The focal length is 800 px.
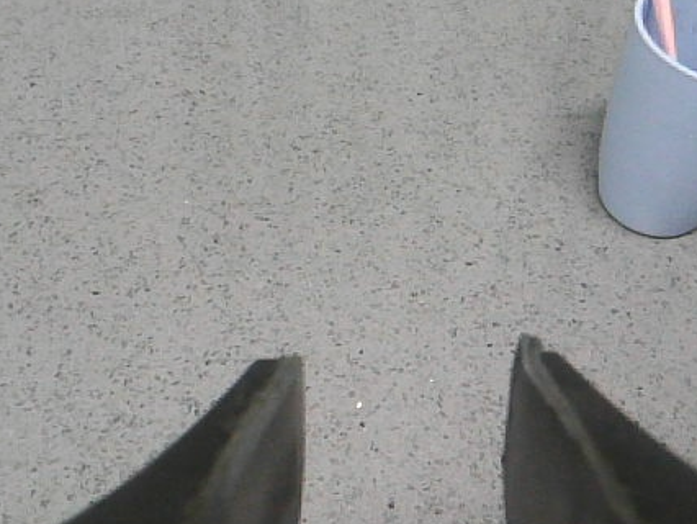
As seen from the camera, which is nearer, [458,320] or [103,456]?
[103,456]

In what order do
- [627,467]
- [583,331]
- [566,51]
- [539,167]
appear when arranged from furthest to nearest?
[566,51] → [539,167] → [583,331] → [627,467]

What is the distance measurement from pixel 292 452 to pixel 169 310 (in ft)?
0.823

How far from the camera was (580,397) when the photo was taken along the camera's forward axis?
99mm

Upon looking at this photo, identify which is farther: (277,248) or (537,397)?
(277,248)

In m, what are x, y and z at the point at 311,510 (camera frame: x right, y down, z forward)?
(-0.013, 0.090, 0.301)

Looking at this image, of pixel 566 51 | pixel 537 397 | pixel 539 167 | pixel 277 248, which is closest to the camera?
pixel 537 397

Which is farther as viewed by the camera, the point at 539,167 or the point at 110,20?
the point at 110,20

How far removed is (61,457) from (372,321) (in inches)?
5.13

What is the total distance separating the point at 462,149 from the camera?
1.358 ft

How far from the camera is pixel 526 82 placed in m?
0.447

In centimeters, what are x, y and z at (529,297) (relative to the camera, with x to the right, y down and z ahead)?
(8.2, 1.6, 35.8)

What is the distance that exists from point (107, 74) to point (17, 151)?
0.219ft

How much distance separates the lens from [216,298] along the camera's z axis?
35.5 centimetres

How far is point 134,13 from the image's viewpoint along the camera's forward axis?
0.471 m

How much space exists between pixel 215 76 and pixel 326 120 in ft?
0.226

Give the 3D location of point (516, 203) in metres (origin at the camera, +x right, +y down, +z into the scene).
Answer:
(0.083, -0.029, 0.392)

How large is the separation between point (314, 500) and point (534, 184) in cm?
19.1

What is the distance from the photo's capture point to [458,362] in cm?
33.8

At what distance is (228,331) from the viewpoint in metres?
0.345

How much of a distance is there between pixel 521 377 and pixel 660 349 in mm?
259

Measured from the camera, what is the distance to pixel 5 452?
0.313 m

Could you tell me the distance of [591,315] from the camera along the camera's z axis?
0.354 m
